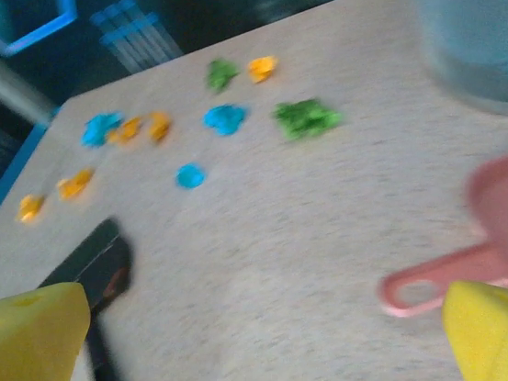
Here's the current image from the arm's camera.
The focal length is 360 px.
Of the blue scrap at 189,175 and the green scrap at 308,117, the object located farther from the end-effector's fingertips is the blue scrap.
Which way the blue scrap at 189,175 moves to reach the pink dustpan, left or right in the image: right.
For the green scrap at 308,117 versus the pink dustpan in the camera frame, the vertical direction is up.
Pushing the green scrap at 308,117 to the pink dustpan moves it, in depth from the camera, closer
